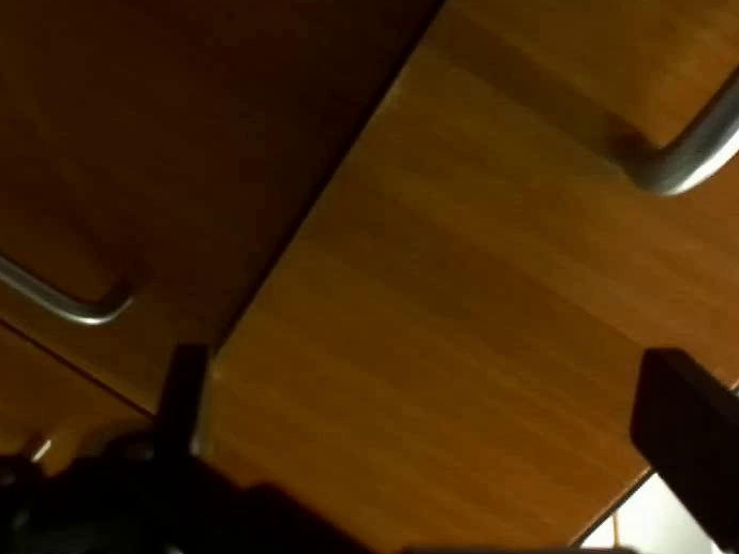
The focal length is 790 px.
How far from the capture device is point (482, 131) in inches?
7.58

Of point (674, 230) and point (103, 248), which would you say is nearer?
point (674, 230)

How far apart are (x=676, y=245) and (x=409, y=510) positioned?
0.343ft

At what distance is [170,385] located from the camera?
0.132 meters

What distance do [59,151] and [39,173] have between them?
0.046 feet

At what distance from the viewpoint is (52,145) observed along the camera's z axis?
30.4 centimetres

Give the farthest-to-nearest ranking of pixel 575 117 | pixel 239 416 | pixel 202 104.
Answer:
pixel 202 104
pixel 239 416
pixel 575 117

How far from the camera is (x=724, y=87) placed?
157 millimetres

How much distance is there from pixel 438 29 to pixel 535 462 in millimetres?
119

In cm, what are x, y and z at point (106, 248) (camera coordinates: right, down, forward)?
(-11.0, -1.2, 32.0)

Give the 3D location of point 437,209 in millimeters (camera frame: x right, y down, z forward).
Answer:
(17, -17, 200)

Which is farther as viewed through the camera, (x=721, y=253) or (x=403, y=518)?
(x=403, y=518)

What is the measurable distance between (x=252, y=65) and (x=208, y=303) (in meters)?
0.100

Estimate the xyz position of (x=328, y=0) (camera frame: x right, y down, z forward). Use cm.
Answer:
(-1.4, -9.6, 27.5)

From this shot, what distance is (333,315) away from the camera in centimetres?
21.4

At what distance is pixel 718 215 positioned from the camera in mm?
195

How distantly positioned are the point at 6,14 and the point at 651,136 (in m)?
0.231

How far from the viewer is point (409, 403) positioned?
0.221m

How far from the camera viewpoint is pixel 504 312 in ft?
0.685

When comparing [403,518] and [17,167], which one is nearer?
[403,518]

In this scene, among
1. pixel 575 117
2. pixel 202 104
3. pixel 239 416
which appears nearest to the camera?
pixel 575 117

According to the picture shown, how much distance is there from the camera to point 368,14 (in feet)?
0.904

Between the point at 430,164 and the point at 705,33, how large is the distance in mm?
65
